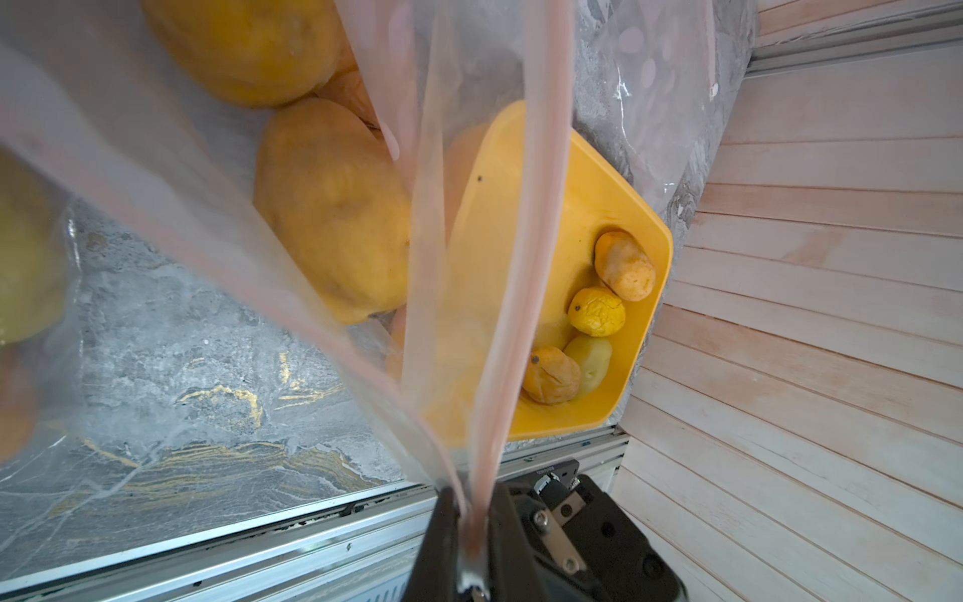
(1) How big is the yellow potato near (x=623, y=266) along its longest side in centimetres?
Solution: It measures roughly 9.0 centimetres.
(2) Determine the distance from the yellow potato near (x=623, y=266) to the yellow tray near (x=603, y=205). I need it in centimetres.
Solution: 7.9 centimetres
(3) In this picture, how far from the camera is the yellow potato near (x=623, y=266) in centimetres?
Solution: It's about 40.3 centimetres away.
